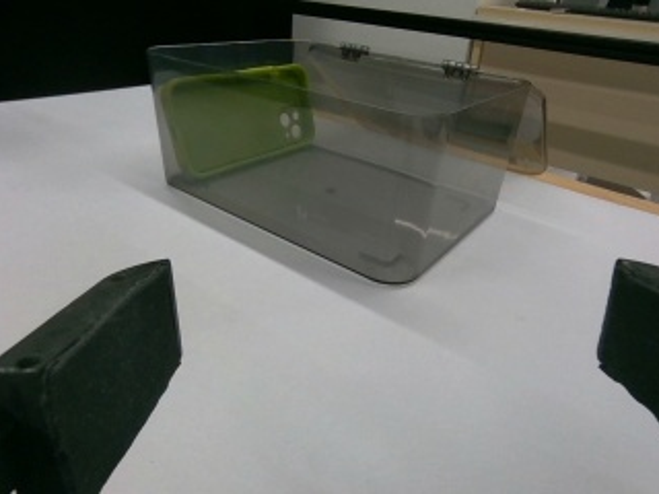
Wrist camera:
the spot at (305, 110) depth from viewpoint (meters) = 0.24
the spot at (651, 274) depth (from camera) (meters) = 0.08
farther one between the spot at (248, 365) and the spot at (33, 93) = spot at (33, 93)
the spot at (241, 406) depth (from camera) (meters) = 0.18
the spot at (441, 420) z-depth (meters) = 0.18
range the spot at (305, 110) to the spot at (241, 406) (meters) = 0.15
